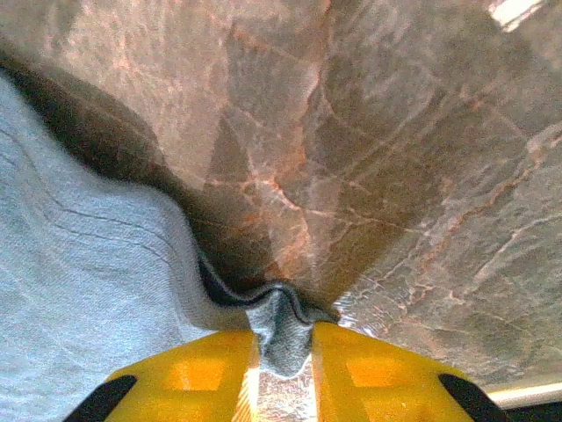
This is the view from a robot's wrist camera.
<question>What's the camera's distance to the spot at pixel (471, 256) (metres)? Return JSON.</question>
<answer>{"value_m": 0.069}</answer>
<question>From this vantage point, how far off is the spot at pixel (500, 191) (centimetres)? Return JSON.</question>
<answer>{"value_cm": 5.8}</answer>
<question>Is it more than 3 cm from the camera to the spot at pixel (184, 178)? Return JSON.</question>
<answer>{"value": true}</answer>
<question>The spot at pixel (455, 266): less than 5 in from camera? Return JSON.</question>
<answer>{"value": true}</answer>
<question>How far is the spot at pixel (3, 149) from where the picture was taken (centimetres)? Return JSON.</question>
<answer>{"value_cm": 6.5}</answer>
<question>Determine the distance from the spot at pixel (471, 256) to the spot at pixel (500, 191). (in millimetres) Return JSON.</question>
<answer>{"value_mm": 17}</answer>
